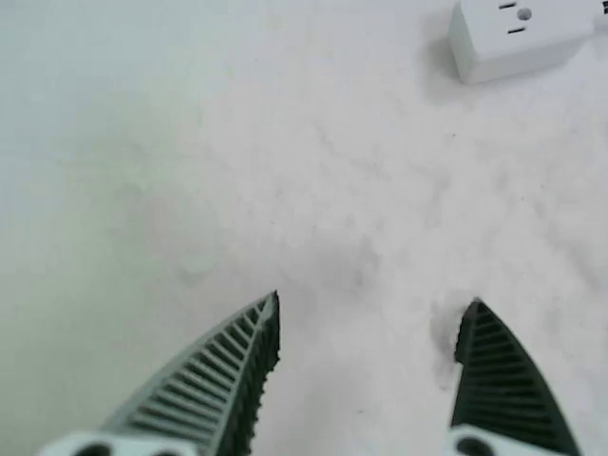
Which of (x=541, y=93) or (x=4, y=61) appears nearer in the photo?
(x=541, y=93)

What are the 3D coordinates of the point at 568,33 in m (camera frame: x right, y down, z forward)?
(0.104, -0.077, 0.169)

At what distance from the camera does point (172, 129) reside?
8.16 inches

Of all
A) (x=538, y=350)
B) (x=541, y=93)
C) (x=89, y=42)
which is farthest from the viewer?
(x=89, y=42)

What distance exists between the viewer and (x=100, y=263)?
0.198 meters

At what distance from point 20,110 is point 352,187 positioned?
0.583ft

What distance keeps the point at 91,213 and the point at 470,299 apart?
0.173m

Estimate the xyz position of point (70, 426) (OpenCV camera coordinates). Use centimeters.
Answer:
(-9.9, 8.4, 18.3)

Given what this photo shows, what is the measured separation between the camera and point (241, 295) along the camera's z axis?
0.604 feet

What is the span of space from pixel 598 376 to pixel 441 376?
56 mm

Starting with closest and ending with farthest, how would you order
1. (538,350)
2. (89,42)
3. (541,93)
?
(538,350), (541,93), (89,42)

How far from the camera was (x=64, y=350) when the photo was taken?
19.1 centimetres

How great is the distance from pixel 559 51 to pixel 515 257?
0.288 feet

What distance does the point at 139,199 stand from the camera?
0.662 ft

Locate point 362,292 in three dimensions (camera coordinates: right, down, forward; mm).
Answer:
(24, 26, 177)

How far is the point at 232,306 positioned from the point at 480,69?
0.144 m

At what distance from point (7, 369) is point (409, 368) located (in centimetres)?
17.7

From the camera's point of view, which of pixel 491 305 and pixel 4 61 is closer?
pixel 491 305

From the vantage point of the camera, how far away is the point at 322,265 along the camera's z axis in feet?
0.596

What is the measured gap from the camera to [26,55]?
0.757ft

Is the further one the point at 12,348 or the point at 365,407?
the point at 12,348

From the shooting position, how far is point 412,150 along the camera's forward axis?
18.6cm

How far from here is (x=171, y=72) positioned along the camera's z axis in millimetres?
215
